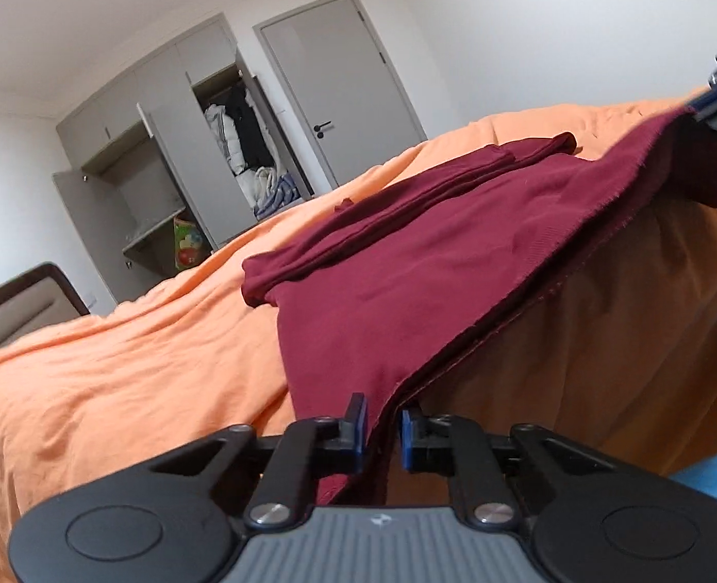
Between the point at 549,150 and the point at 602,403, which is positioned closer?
the point at 602,403

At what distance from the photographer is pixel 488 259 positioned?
23.1 centimetres

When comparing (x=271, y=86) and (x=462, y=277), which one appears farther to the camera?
(x=271, y=86)

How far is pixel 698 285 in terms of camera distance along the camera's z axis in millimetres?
172

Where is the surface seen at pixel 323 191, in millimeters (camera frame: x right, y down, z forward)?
(-286, -800, 2987)

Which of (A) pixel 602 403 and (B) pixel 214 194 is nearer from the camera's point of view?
(A) pixel 602 403

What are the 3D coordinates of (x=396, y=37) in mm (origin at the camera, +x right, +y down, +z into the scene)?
(278, -2122, 2655)

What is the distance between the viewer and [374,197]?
1.491 feet

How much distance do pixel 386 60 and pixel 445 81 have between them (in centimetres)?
52.4

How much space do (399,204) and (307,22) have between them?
299.9cm

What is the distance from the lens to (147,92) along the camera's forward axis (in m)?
2.453

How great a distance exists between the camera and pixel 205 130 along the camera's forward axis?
2654 mm

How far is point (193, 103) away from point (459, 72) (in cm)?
208.9

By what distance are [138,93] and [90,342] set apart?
2953 mm

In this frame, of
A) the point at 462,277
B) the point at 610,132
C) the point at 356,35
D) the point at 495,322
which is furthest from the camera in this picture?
the point at 356,35

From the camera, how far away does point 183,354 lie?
332 millimetres

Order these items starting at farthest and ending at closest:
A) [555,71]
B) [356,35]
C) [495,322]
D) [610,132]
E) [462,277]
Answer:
[356,35]
[555,71]
[610,132]
[462,277]
[495,322]

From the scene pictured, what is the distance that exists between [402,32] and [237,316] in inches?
125.17

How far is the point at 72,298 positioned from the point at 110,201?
5.157ft

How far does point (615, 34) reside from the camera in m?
1.111

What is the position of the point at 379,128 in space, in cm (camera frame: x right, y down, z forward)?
(15.6, -132.4, 290.1)

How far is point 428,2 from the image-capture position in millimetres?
2269

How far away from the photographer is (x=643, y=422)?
188 mm
